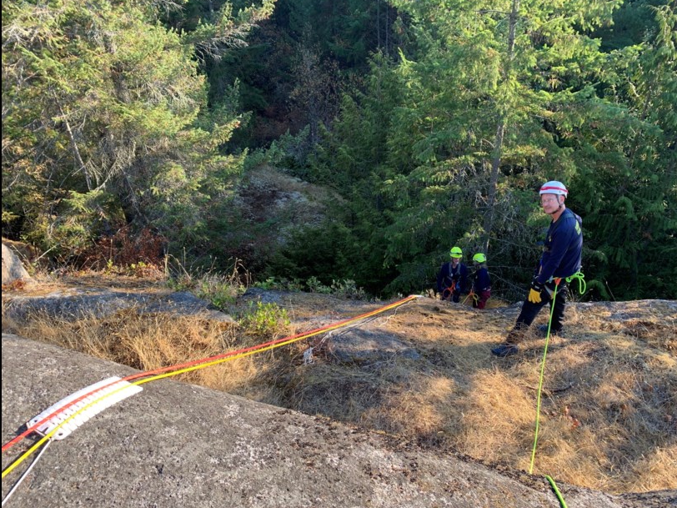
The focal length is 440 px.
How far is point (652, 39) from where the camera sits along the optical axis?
16.8m

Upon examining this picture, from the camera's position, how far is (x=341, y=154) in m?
16.2

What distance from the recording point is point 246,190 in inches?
867

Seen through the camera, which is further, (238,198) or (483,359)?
(238,198)

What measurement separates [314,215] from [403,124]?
897cm

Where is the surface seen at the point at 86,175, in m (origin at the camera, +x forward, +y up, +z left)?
(10.22, 1.77, 5.70)

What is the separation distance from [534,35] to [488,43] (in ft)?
4.39

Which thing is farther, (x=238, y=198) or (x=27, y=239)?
(x=238, y=198)

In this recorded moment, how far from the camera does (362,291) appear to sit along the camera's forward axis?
9188 millimetres

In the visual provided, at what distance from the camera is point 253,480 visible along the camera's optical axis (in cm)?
226

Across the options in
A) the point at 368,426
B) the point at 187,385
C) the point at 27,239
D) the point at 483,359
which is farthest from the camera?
the point at 27,239

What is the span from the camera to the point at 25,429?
2.48m

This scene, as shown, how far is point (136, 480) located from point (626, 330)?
6037 mm

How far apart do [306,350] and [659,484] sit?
337 cm

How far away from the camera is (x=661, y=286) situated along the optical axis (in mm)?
10189

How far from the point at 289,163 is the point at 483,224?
16019mm

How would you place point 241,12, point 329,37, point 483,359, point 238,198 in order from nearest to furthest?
point 483,359
point 241,12
point 238,198
point 329,37

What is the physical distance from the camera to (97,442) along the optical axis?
2429mm

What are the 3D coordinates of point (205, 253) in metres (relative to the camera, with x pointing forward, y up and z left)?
(14.00, 0.03, 4.16)

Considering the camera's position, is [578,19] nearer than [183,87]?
Yes

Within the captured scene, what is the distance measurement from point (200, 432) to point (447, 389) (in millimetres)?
2636

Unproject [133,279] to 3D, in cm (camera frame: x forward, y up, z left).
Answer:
(815, -45, 371)

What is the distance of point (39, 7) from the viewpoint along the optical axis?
827 cm
